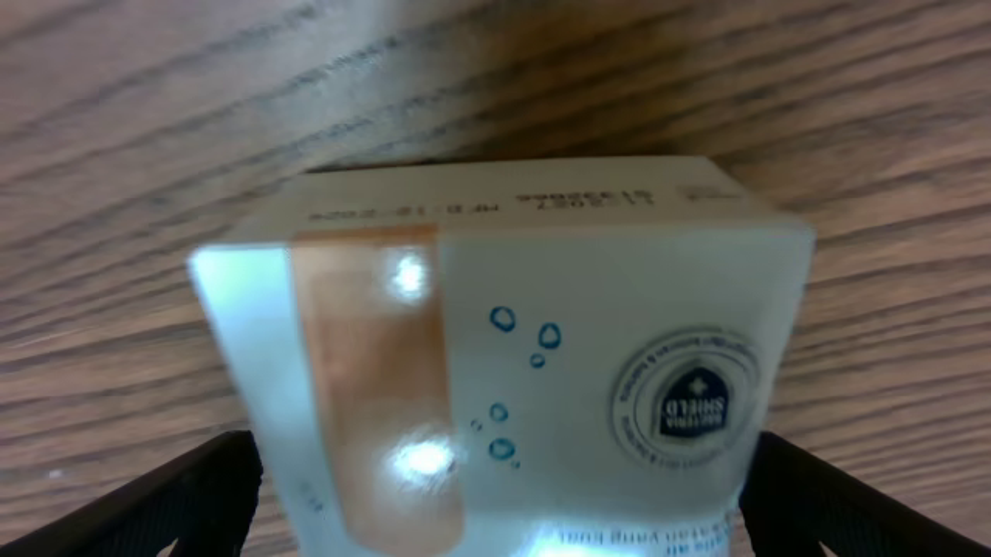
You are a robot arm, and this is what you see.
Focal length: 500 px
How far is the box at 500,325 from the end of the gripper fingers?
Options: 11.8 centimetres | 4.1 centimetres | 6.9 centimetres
4.1 centimetres
